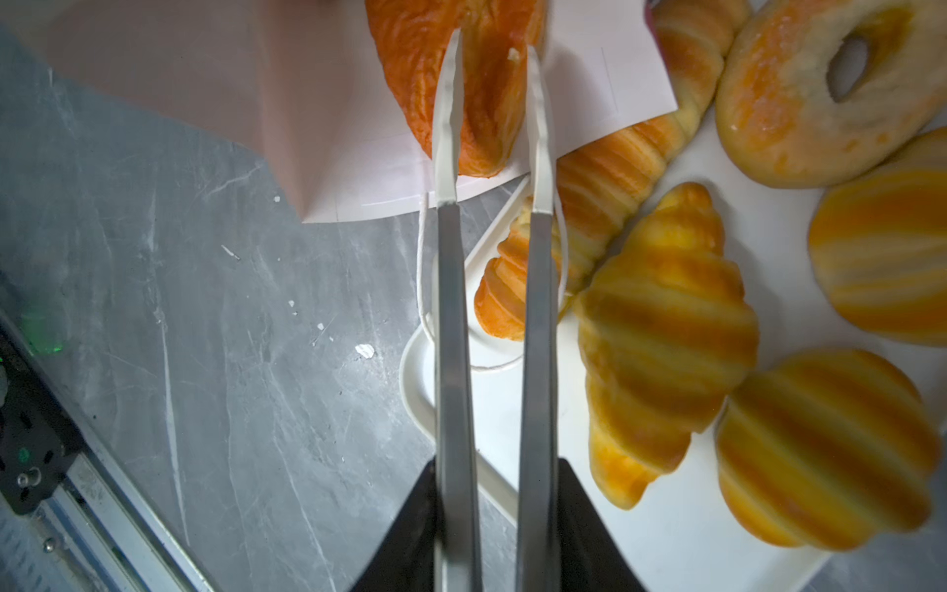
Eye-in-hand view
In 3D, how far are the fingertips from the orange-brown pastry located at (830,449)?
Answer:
5.3 inches
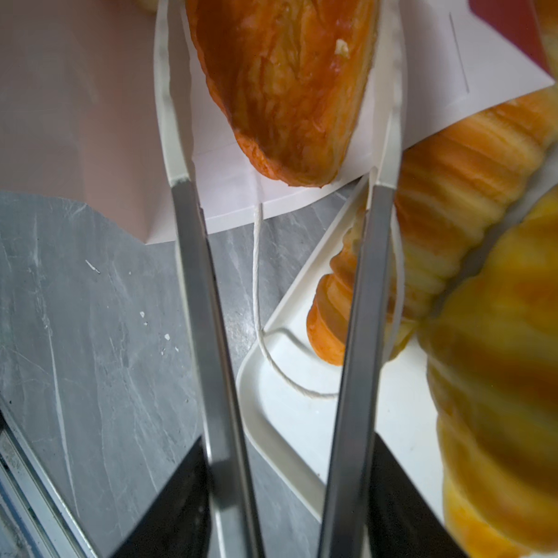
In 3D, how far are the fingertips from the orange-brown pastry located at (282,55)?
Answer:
5.3 inches
